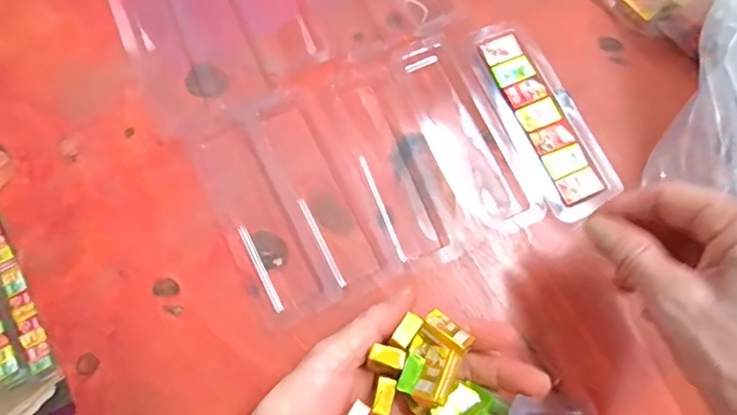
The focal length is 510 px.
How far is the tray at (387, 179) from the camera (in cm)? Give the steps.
Opposite edges: (224, 223), (491, 121)
True size ≈ 17.5 cm
Size in the image = √((491 - 224)² + (223 - 121)²) = 286 px
Depth = focal length × true size / size in the image = 510 × 17.5 / 286 = 31.2 cm
